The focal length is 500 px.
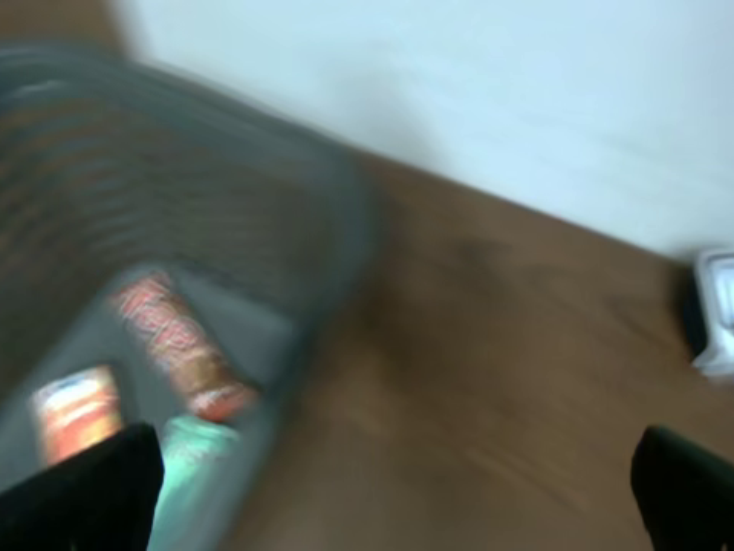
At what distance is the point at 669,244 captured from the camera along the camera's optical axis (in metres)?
0.62

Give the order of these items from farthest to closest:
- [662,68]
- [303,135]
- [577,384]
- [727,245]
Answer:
[727,245], [577,384], [662,68], [303,135]

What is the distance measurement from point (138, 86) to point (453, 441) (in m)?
0.42

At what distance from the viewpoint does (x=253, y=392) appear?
49.0 cm

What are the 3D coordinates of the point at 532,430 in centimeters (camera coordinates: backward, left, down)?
(-51.9, -17.7, 16.5)

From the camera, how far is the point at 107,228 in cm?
46.0

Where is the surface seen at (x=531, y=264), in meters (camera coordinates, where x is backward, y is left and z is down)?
(-0.620, -0.209, -0.014)

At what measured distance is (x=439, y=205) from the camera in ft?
2.15

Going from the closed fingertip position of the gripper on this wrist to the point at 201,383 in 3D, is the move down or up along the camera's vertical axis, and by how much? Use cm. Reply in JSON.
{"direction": "down", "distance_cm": 6.8}

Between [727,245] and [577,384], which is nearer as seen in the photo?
[577,384]

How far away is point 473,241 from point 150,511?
0.57 metres

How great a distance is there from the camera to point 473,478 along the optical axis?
49.2cm

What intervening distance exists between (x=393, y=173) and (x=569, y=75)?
0.26 metres

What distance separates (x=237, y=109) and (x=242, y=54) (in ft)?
1.15

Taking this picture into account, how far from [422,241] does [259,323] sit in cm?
22.7

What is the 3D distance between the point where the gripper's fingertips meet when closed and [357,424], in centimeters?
43.3

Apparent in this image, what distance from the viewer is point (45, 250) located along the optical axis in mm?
429

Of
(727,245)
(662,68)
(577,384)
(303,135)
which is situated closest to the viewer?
(303,135)

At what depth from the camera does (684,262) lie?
0.64 m

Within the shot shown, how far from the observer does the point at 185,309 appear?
1.730 feet

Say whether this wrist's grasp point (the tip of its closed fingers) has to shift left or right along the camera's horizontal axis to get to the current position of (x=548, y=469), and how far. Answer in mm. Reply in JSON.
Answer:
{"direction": "right", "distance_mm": 183}

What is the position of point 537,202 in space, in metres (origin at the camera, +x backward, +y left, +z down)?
(-0.649, -0.227, -0.097)

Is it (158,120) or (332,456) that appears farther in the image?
(332,456)

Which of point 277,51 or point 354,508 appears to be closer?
point 354,508

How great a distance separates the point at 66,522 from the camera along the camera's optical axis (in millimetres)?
75

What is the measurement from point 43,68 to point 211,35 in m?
0.33

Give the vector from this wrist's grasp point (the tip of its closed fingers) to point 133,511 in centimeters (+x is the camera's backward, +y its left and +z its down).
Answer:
(0.3, 4.7, 0.9)
